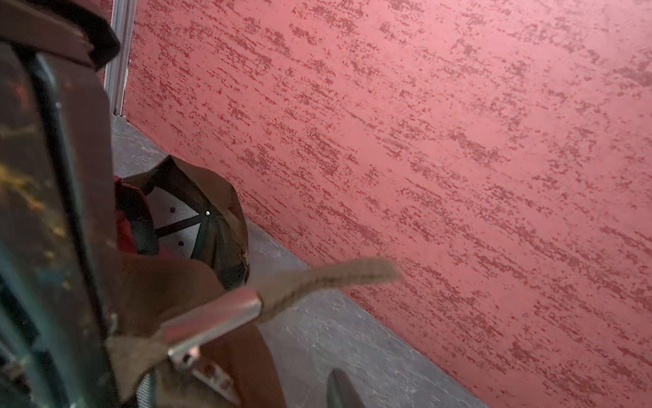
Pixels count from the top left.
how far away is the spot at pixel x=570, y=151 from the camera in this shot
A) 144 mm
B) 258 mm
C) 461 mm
C
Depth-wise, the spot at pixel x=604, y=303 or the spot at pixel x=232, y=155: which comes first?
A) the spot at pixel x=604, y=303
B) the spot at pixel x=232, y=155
A
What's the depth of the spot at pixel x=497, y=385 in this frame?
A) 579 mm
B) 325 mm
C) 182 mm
A
